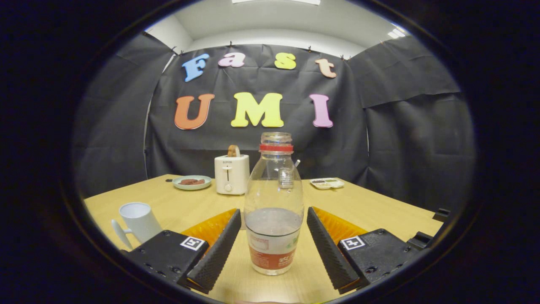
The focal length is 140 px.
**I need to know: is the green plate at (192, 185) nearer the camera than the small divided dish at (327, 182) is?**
Yep.

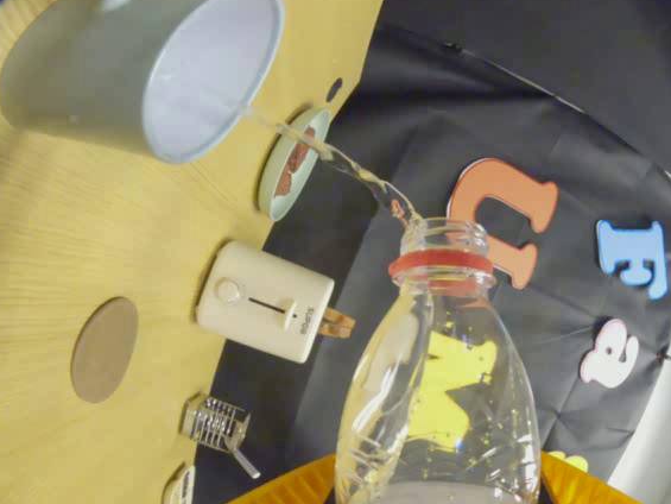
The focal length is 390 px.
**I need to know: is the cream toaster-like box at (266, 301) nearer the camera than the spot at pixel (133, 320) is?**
Nope.

